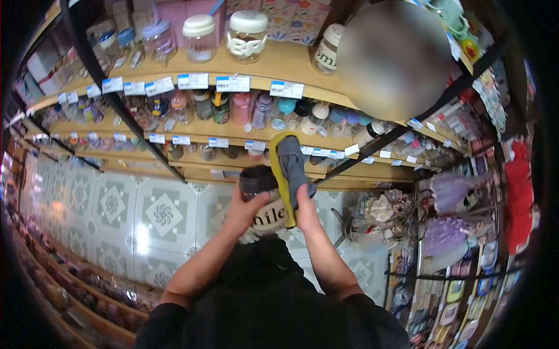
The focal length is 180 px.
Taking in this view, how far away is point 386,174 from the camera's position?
1248 millimetres

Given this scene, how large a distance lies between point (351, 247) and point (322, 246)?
1.202m

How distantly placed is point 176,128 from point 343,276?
28.55 inches

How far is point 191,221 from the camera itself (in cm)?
121.2

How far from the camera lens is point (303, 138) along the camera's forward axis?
0.725m

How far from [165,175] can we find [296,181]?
4.399 ft

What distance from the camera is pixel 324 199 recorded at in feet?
4.847

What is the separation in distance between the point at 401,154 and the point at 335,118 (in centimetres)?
52.3

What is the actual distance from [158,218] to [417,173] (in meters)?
2.171

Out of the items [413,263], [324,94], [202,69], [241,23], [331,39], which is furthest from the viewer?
[413,263]

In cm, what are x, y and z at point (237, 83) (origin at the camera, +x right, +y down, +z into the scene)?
(-8.2, -18.5, 37.3)

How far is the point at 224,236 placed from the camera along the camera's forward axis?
30.7 centimetres

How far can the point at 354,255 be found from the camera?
1260 mm

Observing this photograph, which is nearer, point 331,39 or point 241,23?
point 241,23

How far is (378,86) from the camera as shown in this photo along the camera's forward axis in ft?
1.473

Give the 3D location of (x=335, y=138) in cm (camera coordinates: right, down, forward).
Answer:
(26.9, -11.2, 73.9)

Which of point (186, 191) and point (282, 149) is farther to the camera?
point (186, 191)

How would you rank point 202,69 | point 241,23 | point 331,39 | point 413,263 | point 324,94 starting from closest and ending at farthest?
1. point 241,23
2. point 331,39
3. point 202,69
4. point 324,94
5. point 413,263

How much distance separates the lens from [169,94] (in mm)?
519

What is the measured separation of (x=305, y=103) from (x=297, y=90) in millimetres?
215

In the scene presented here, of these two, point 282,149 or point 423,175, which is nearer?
point 282,149

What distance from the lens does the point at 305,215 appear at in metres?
0.311

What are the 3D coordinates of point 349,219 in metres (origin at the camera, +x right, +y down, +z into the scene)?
(0.600, 0.436, 1.269)
